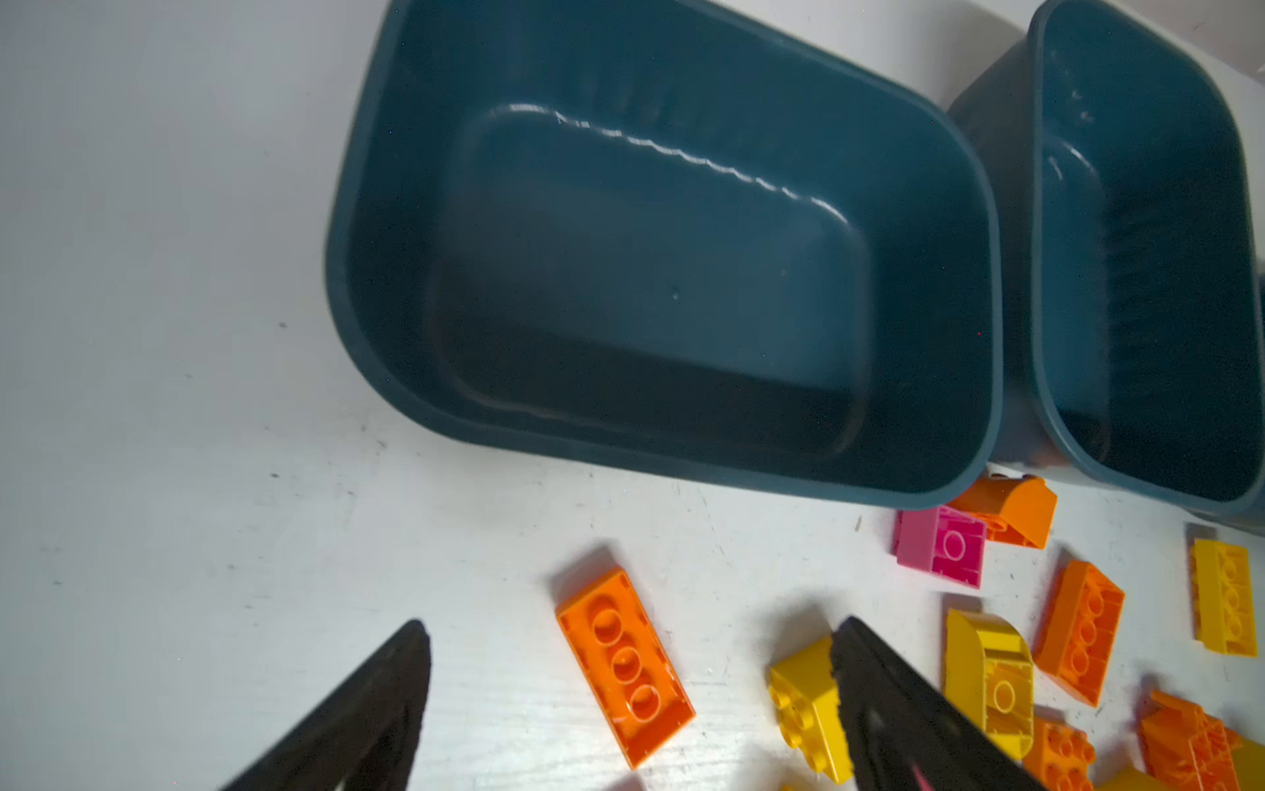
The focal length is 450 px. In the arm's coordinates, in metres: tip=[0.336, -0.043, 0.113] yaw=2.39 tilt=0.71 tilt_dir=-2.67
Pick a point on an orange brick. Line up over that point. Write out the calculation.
Orange brick: at (603, 621)
Going straight down, the gripper lands at: (559, 561)
Offset right in the image ≈ 0.017 m
Offset up in the image ≈ -0.021 m
Image right, in the arm's axes = (cos(yaw), sin(yaw)) = (cos(2.39), sin(2.39)) = (-0.731, 0.683)
Image up, in the arm's axes = (-sin(yaw), cos(yaw)) = (-0.683, -0.731)
Move = offset right · image right + offset up · image up = 0.017 · (-0.731, 0.683) + (-0.021) · (-0.683, -0.731) = (0.002, 0.027) m
New position = tip + move = (0.336, -0.043) + (0.002, 0.027) = (0.338, -0.016) m
Distance to move = √(0.002² + 0.027²) = 0.027 m
Lined up before the move (within 0.02 m)? 0.027 ≥ 0.02, so no
